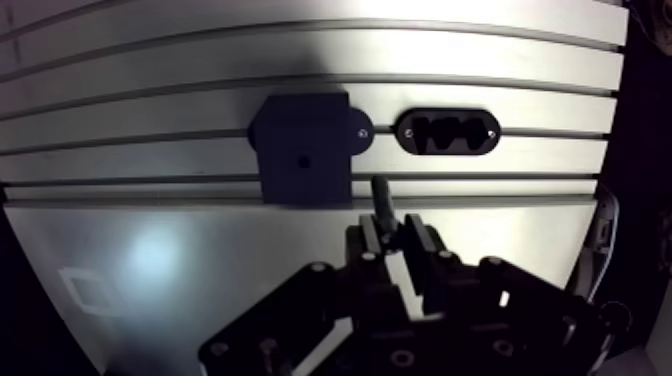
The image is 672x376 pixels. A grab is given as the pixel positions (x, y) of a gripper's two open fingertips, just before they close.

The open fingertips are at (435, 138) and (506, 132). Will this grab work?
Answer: No

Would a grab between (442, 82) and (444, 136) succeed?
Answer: No

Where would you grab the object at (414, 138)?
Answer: [[447, 159], [451, 107]]

